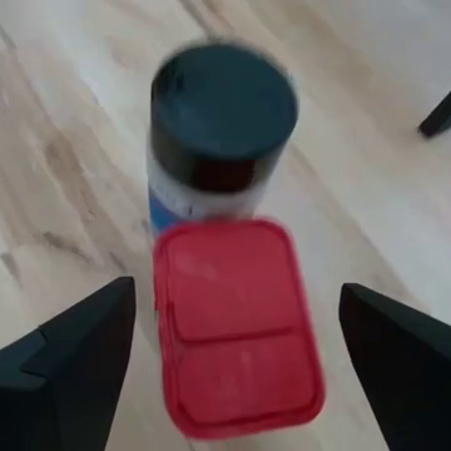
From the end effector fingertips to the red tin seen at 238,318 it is 1.0 centimeters.
